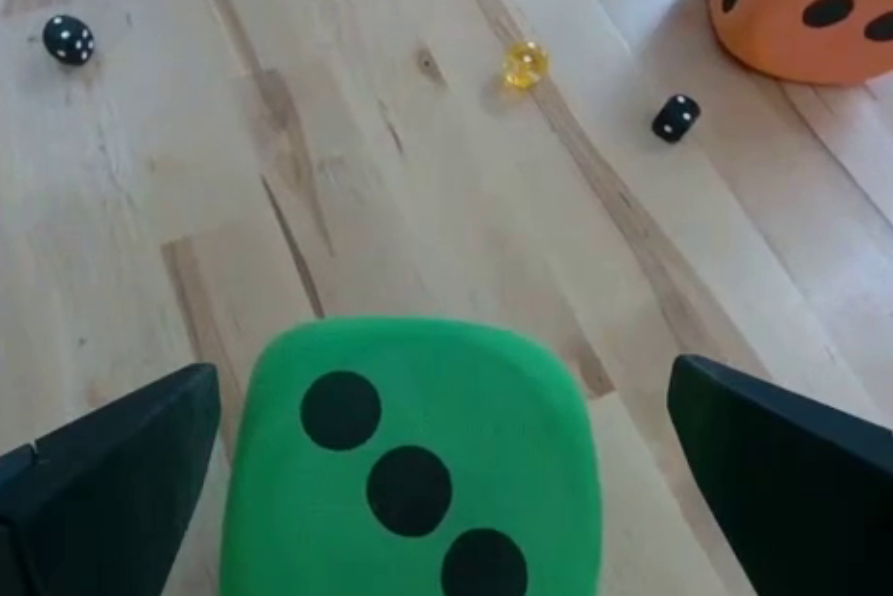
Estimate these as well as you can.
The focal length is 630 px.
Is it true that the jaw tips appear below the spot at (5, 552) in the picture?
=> no
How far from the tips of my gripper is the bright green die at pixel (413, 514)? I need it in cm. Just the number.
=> 3.2
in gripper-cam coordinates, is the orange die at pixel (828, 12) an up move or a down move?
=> up
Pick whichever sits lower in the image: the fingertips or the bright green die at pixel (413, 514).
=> the bright green die at pixel (413, 514)
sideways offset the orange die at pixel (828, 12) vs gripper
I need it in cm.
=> right: 15.8
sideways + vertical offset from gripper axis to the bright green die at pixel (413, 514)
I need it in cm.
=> left: 0.8 / down: 3.1
